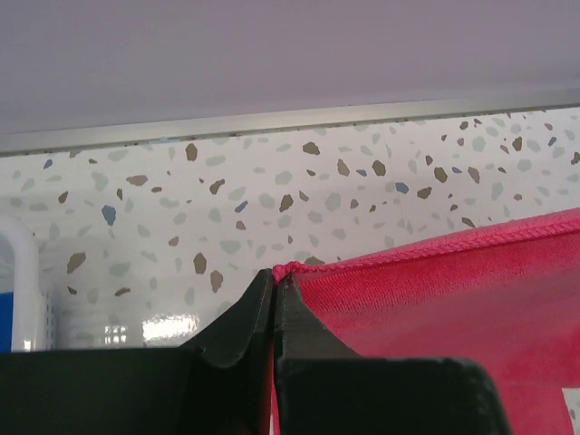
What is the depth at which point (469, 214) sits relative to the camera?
385 mm

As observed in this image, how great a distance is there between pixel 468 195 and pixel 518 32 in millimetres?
169

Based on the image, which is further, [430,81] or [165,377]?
[430,81]

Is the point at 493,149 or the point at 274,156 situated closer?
the point at 274,156

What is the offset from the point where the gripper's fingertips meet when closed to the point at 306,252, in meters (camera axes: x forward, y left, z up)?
(0.209, -0.019, -0.008)

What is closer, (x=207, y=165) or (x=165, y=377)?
(x=165, y=377)

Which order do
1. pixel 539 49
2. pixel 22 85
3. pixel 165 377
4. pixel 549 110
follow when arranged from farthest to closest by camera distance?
1. pixel 549 110
2. pixel 539 49
3. pixel 22 85
4. pixel 165 377

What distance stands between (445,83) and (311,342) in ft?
1.406

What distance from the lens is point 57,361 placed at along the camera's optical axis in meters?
0.033

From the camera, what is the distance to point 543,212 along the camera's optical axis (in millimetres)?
393

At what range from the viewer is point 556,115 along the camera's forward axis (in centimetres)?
43.4

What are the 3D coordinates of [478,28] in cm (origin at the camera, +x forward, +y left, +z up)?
(33.9, -17.7, 18.6)

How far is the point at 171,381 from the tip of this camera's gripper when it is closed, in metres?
0.116

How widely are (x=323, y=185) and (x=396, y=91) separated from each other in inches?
5.94

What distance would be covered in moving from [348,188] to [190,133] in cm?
18.1

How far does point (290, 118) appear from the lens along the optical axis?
1.313 ft

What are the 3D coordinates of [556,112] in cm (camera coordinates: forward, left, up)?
(43.5, -32.5, 13.4)

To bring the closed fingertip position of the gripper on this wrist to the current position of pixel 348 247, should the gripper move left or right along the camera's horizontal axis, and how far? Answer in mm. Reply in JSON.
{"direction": "right", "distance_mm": 62}

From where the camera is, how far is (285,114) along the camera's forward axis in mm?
402

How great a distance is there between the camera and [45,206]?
0.344m

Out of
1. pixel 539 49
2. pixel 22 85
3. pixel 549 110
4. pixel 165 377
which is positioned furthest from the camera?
pixel 549 110

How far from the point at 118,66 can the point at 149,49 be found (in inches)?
1.49

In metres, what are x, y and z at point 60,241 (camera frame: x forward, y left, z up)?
(0.337, 0.227, -0.020)

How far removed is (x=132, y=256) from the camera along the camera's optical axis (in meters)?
0.339

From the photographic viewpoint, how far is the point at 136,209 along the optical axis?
1.156ft

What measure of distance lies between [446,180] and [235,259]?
0.811 ft

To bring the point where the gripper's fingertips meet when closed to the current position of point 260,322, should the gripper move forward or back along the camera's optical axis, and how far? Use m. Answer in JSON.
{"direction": "back", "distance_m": 0.057}
